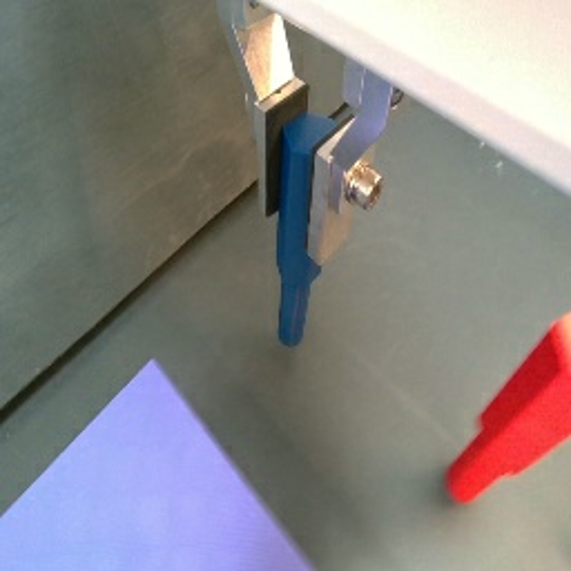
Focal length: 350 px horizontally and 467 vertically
Prompt: Given the slim dark blue cylindrical peg @ (293, 291) and pixel (143, 491), return the one farther from the camera.
Response: The slim dark blue cylindrical peg @ (293, 291).

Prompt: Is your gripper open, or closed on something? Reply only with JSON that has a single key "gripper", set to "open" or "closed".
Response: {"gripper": "closed"}

Prompt: how far away is pixel (328, 469) from the slim dark blue cylindrical peg @ (293, 291)
(Unit: millimetres) Don't use digits.
Response: Seventy-two millimetres.

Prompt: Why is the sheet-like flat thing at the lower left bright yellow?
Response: It isn't yellow; it's a light bluish-purple.

Prompt: How far is pixel (99, 166) from where the picture was taken? (Unit: millimetres) Don't use digits.
Response: Two hundred fourteen millimetres.

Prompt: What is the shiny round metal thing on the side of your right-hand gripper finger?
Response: A bolt head

